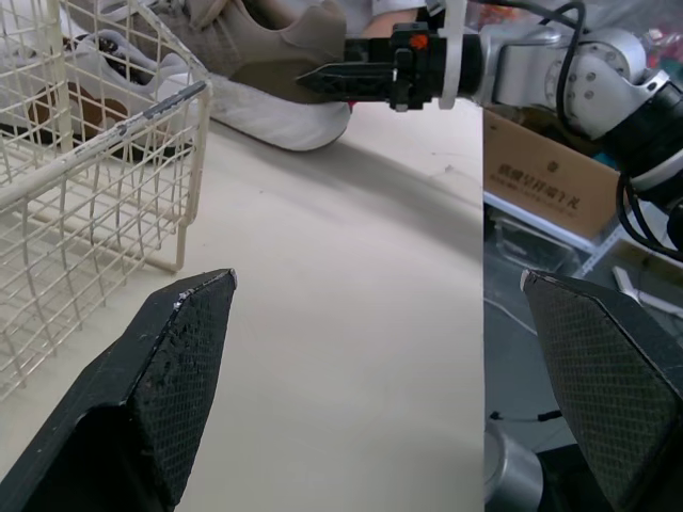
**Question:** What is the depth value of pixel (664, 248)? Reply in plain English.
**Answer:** The estimated depth of pixel (664, 248) from the camera is 11.8 inches.

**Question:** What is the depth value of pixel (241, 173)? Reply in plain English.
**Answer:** The estimated depth of pixel (241, 173) from the camera is 12.1 inches.

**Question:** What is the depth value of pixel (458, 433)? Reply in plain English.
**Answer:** The estimated depth of pixel (458, 433) from the camera is 8.2 inches.

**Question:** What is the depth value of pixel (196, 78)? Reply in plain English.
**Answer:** The estimated depth of pixel (196, 78) from the camera is 6.3 inches.

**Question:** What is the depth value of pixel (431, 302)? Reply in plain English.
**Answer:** The estimated depth of pixel (431, 302) from the camera is 10.8 inches.

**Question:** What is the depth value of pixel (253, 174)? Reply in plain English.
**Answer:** The estimated depth of pixel (253, 174) from the camera is 12.3 inches.

